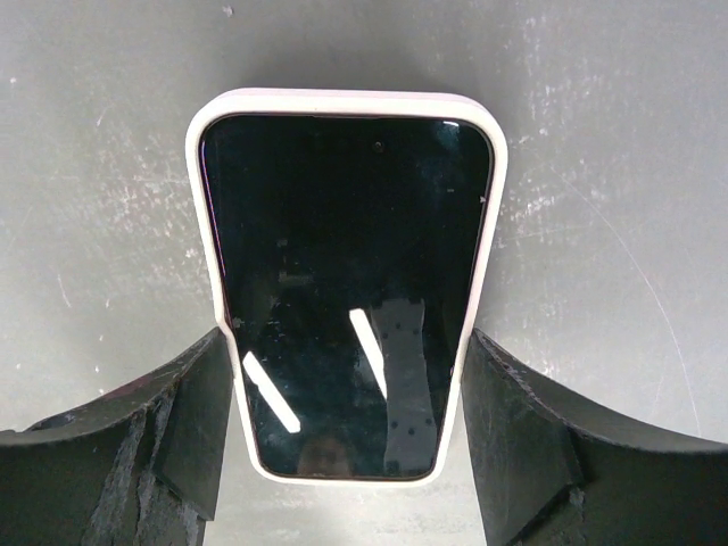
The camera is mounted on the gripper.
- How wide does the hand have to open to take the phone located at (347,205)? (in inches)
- About 2.9 inches across.
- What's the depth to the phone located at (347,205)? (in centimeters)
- The phone located at (347,205) sits about 11.0 centimeters away.
